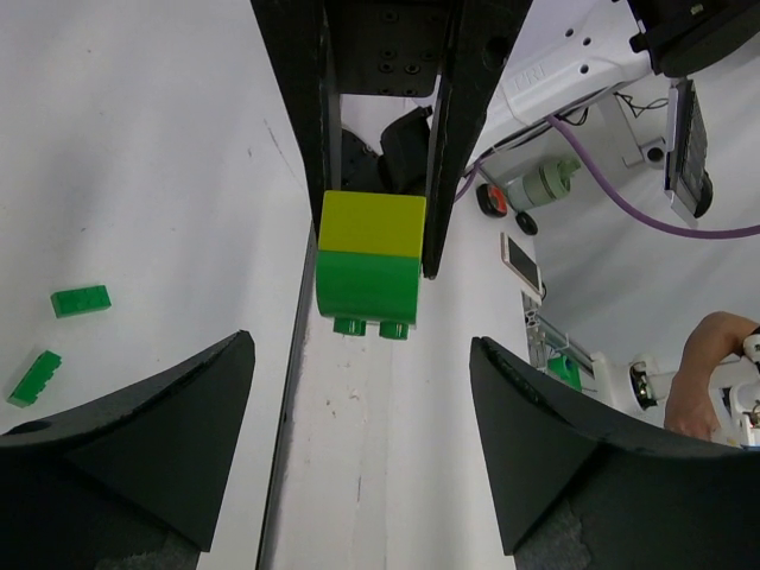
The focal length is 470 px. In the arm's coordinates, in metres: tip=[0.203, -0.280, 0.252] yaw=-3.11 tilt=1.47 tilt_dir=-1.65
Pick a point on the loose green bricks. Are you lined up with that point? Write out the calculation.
Loose green bricks: pixel (81, 299)
Going straight down, the gripper lands at: (94, 447)
Gap right in the image ≈ -0.040 m
Gap up in the image ≈ 0.088 m
Image right, in the arm's axes = (cos(yaw), sin(yaw)) = (cos(-3.11), sin(-3.11)) = (-1.000, -0.032)
Image up, in the arm's axes = (-sin(yaw), cos(yaw)) = (0.032, -1.000)
Move = gap right × image right + gap up × image up = -0.040 × (-1.000, -0.032) + 0.088 × (0.032, -1.000) = (0.043, -0.087) m
New position = tip + move = (0.203, -0.280) + (0.043, -0.087) = (0.246, -0.367) m
Distance to move = √(0.043² + (-0.087)²) = 0.097 m
Lined up (within 0.02 m)? 0.097 ≥ 0.02, so no
